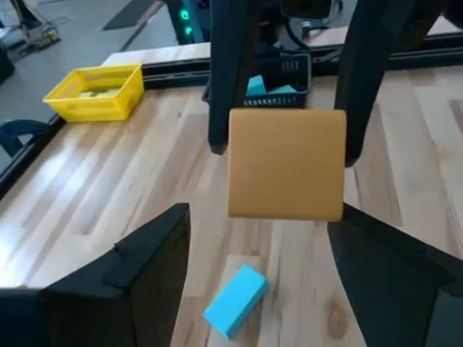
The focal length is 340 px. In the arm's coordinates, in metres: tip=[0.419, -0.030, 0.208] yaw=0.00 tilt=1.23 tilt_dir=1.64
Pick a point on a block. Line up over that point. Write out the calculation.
Block: at (285, 141)
Going straight down, the gripper lands at: (264, 220)
Offset right in the picture ≈ 0.010 m
Offset up in the picture ≈ 0.009 m
Picture right, in the arm's axes = (cos(yaw), sin(yaw)) = (cos(0.00), sin(0.00)) = (1.000, 0.000)
Picture up, in the arm's axes = (-sin(yaw), cos(yaw)) = (0.000, 1.000)
Move = offset right × picture right + offset up × picture up = 0.010 × (1.000, 0.000) + 0.009 × (0.000, 1.000) = (0.010, 0.009) m
Target = tip + move = (0.419, -0.030) + (0.010, 0.009) = (0.429, -0.021) m
Length of the move = √(0.010² + 0.009²) = 0.013 m
Lined up already (within 0.02 m)? 0.013 < 0.02, so yes
